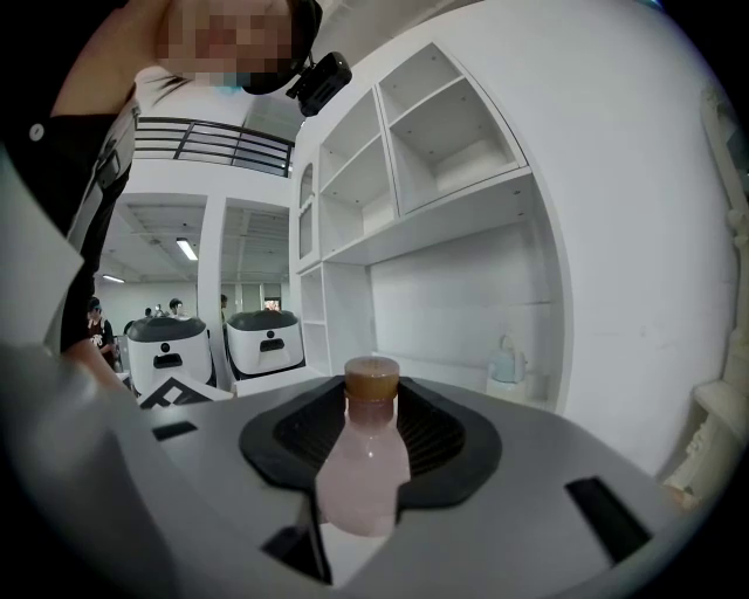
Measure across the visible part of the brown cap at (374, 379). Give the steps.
Real span ≈ 3.0 cm
Opposite edges: (345, 379), (398, 379)
Span in pixels = 398 - 345 = 53 px
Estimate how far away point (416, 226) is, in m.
0.433
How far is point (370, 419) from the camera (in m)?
0.090
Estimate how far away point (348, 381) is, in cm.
9.5
